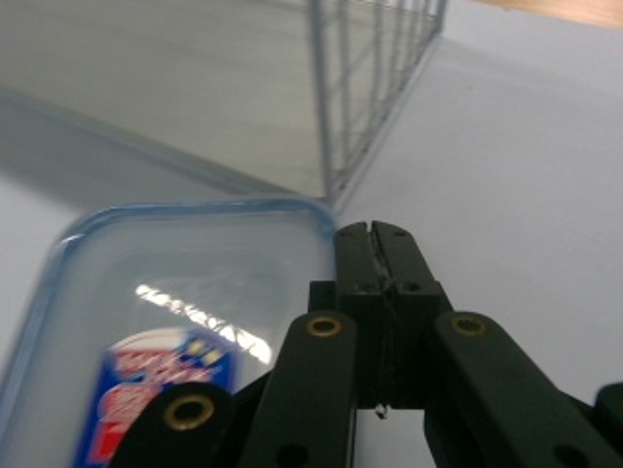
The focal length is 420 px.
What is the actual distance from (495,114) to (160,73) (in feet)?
0.603

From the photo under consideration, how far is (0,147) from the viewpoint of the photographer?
23.9cm

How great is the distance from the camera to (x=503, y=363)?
0.060 metres

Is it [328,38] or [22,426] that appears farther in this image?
[328,38]

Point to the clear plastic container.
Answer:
[164, 322]

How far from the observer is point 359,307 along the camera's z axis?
0.078 meters

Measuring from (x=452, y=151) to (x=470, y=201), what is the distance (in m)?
0.031

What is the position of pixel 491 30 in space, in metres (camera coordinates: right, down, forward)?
(0.112, -0.127, 0.256)

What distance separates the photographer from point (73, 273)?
7.45 inches

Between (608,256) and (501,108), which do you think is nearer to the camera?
(608,256)

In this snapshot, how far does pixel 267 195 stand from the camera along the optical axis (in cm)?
19.4

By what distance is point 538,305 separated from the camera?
0.164 metres

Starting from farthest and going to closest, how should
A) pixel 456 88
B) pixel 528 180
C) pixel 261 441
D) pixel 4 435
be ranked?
pixel 456 88 > pixel 528 180 > pixel 4 435 > pixel 261 441

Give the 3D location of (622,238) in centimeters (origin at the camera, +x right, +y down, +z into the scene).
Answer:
(13.4, 0.2, 17.5)

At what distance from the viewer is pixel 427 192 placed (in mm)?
197

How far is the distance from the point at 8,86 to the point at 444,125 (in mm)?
241

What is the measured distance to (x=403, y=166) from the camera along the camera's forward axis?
0.206 m

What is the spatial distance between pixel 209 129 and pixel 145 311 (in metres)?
0.092
